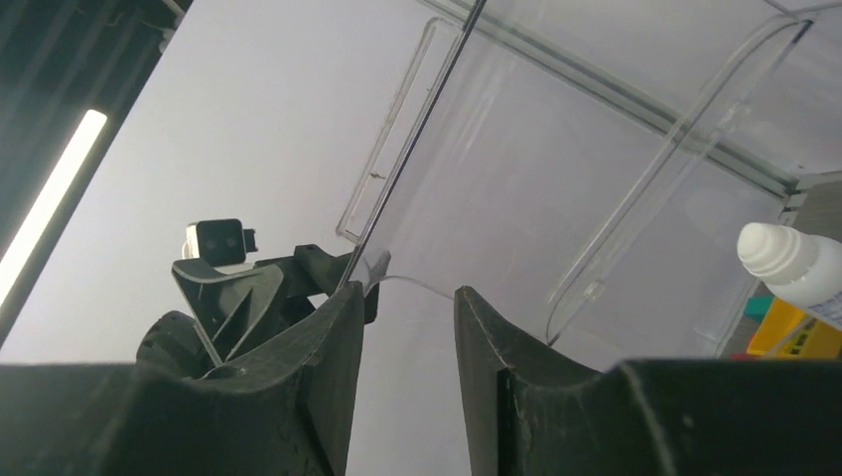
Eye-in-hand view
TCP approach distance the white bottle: 65 mm.
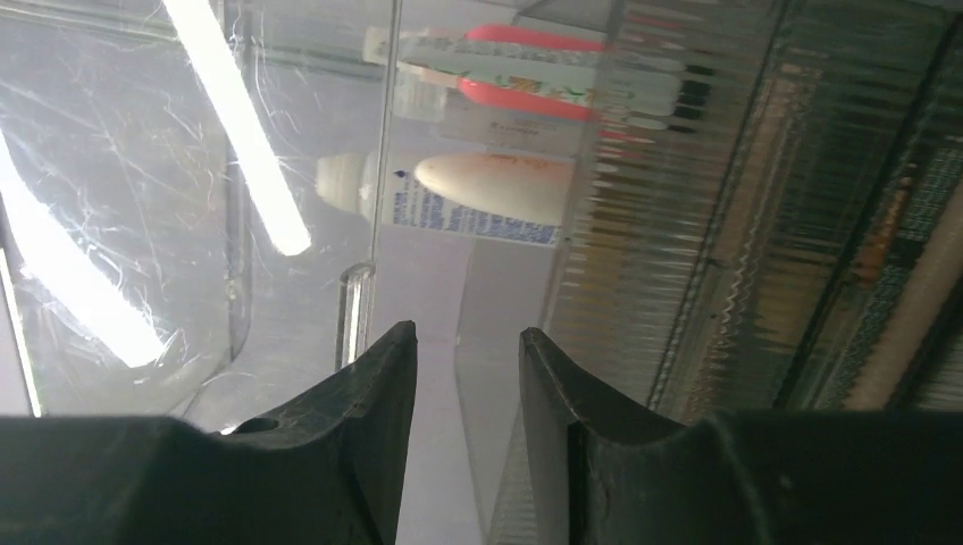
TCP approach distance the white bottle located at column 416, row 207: 120 mm.
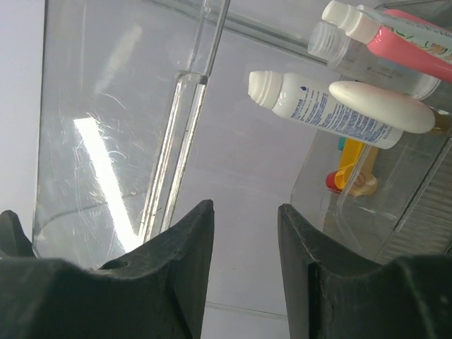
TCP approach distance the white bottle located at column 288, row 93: 149 mm.
